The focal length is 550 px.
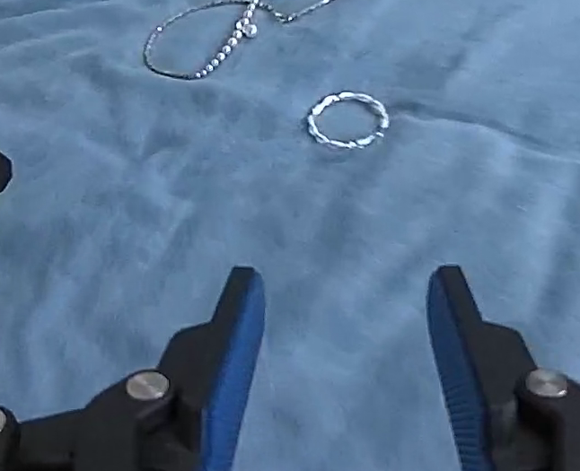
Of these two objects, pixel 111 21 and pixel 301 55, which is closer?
pixel 301 55

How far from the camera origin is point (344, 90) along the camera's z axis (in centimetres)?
27.5

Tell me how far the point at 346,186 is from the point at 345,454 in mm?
119

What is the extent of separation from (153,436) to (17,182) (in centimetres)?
27.2

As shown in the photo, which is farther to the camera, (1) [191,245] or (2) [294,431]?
(1) [191,245]

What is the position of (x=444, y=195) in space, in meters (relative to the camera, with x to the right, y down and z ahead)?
(0.068, -0.017, 0.237)

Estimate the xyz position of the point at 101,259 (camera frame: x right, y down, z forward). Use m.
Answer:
(-0.094, 0.014, 0.265)

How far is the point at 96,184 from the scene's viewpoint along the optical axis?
0.939 feet

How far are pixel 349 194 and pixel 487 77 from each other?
9.6cm

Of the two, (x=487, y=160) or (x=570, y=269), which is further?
(x=487, y=160)

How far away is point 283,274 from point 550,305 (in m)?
0.113

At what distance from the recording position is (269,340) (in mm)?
229

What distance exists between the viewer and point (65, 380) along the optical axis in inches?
9.51

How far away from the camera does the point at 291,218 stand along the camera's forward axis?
25.1cm

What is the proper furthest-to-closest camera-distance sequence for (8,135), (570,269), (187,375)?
(8,135) → (570,269) → (187,375)

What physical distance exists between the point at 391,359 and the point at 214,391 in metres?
0.144

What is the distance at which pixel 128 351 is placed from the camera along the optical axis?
0.242 m

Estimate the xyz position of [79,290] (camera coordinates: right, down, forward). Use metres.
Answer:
(-0.104, 0.030, 0.261)

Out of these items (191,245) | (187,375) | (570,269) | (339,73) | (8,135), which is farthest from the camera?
(8,135)

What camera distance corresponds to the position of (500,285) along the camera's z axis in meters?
0.213

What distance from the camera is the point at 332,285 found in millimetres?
232

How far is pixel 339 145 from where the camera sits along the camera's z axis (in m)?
0.261

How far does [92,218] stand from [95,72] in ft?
0.343
